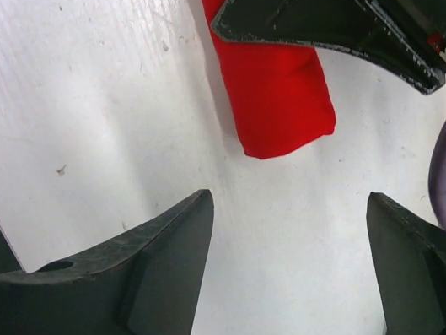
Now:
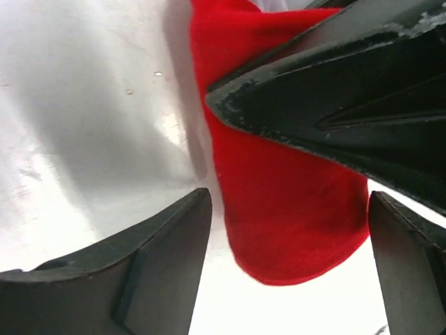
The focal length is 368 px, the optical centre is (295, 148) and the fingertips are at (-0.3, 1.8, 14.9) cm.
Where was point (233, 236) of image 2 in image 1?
[241, 132]
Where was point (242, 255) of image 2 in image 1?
[250, 145]
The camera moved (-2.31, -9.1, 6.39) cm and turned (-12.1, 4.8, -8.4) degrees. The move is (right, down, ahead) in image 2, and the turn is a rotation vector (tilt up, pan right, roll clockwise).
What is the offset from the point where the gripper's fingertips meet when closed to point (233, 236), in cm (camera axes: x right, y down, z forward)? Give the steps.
Same point in image 1: (241, 132)
Lens distortion: small
Corrected for the turn = (241, 132) rotated by (12.1, -4.8, 8.4) degrees = (216, 41)
Parallax in y = 41 − 236 = -195 px
Pixels from centre = 41 − 148 = -107 px
Depth = (focal length × move down − pixels from centre × move ahead) ÷ parallax = (368 × (-9.1) − (-107) × 6.39) ÷ (-195) = (-3348.8 − (-683.73)) ÷ (-195) = -2665.07 ÷ (-195) = 13.7 cm
Right of the camera = (x − centre x) × depth ÷ focal length = (233 − 295) × 13.7 ÷ 368 = -2.3 cm
Down from the camera = (y − centre y) × depth ÷ focal length = (236 − 148) × 13.7 ÷ 368 = 3.3 cm
From the fingertips = (right, down, depth) − fingertips = (-2.3, 3.3, 13.7) − (-0.3, 1.8, 14.9) = (-2.0, 1.5, -1.2) cm
Is that point where the fingertips would close? maybe
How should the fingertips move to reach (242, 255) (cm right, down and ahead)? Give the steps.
Same point in image 1: (250, 145)
Lens distortion: small
Corrected for the turn = (250, 145) rotated by (12.1, -4.8, 8.4) degrees = (223, 56)
Parallax in y = 56 − 255 = -199 px
Pixels from centre = 56 − 148 = -92 px
Depth = (focal length × move down − pixels from centre × move ahead) ÷ parallax = (368 × (-9.1) − (-92) × 6.39) ÷ (-199) = (-3348.8 − (-587.88)) ÷ (-199) = -2760.92 ÷ (-199) = 13.9 cm
Right of the camera = (x − centre x) × depth ÷ focal length = (242 − 295) × 13.9 ÷ 368 = -2.0 cm
Down from the camera = (y − centre y) × depth ÷ focal length = (255 − 148) × 13.9 ÷ 368 = 4.0 cm
From the fingertips = (right, down, depth) − fingertips = (-2.0, 4.0, 13.9) − (-0.3, 1.8, 14.9) = (-1.7, 2.2, -1.0) cm
Is that point where the fingertips would close? yes
